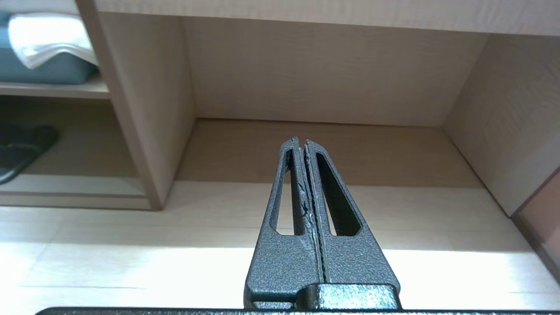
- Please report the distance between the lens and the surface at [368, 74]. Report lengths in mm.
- That's 1166 mm.
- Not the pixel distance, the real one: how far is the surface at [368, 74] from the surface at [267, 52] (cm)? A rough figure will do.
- Just about 43 cm.
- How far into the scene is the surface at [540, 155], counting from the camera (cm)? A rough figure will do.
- Estimated at 85 cm.
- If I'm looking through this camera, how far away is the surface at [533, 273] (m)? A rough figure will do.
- Close to 0.82 m.
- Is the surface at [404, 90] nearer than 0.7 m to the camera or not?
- no
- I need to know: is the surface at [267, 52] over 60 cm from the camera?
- yes
